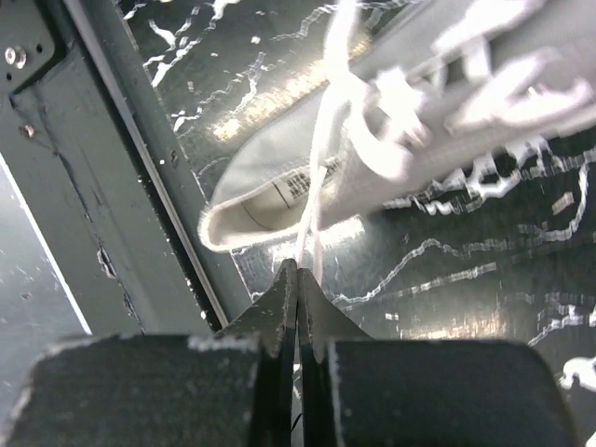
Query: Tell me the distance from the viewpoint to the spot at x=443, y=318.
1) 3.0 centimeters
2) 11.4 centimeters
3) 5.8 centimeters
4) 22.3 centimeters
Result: 4)
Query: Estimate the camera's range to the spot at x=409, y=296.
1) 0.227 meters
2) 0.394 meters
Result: 1)
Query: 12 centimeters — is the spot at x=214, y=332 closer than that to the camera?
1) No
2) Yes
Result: 1)
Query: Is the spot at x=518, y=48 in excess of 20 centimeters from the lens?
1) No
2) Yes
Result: 1)
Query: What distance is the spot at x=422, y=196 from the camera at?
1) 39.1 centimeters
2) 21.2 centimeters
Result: 2)
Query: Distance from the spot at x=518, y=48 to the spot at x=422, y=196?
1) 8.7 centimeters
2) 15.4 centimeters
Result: 1)
